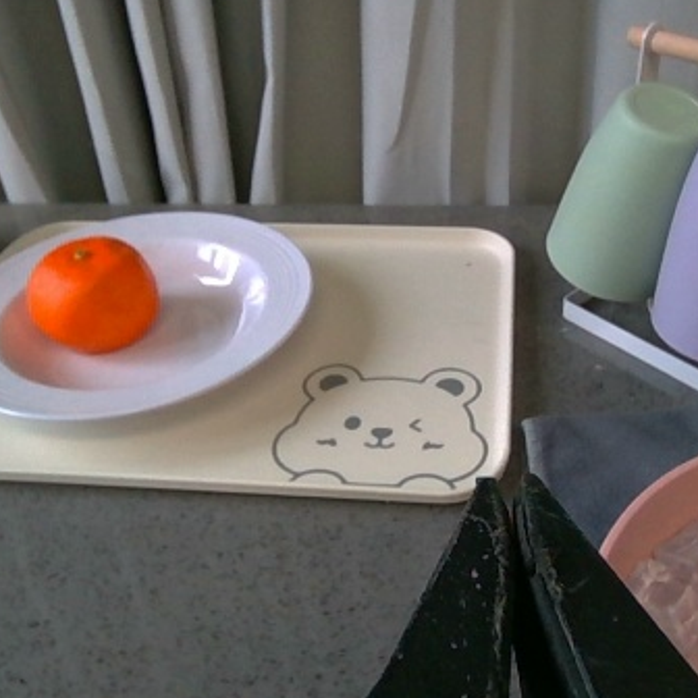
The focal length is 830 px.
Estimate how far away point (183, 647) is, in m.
0.346
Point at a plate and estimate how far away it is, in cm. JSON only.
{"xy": [231, 279], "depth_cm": 55.8}
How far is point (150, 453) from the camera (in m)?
0.444
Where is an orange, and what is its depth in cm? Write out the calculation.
Pixel: (94, 300)
Edge pixels: (32, 315), (152, 275)
Size in pixels = sqrt((152 - 32)**2 + (315 - 275)**2) = 126 px
Actual size ~ 7.2 cm
Depth = focal length * actual size / size in pixels = 830 * 7.2 / 126 = 47.4 cm
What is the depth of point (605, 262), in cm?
45.5
